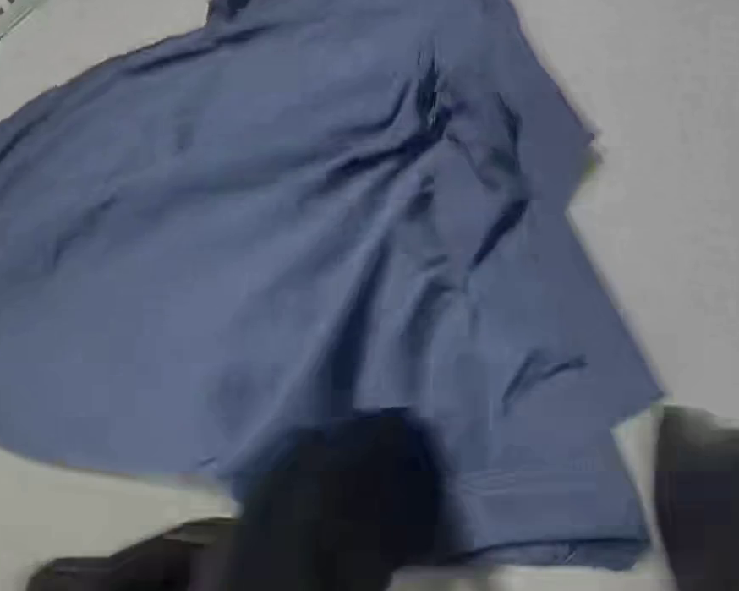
Quick one: depth of the surface at [177, 211]? Reply in plain English. Answer: As far as I can tell, the surface at [177, 211] is 221 mm from the camera.
Where along the depth axis is the surface at [304, 58], counting from the camera? Reply in plain English. Answer: In camera coordinates, the surface at [304, 58] has a depth of 256 mm.
Does the surface at [439, 230] appear closer to the camera than the surface at [453, 11] in this picture? Yes or no? Answer: Yes.
How far back is the surface at [237, 50] relative to the surface at [502, 12], as seen by the camera? Reply in plain English. Answer: Depth-wise, the surface at [237, 50] exceeds the surface at [502, 12] by 61 mm.
How far into the scene is the surface at [666, 234], counting from the camera? Reply in plain English. Answer: From the viewpoint of this photo, the surface at [666, 234] is 139 mm away.
Say how far the surface at [502, 12] is from the surface at [304, 58]. Reply in plain English. Answer: Between the surface at [502, 12] and the surface at [304, 58], the distance is 117 mm.
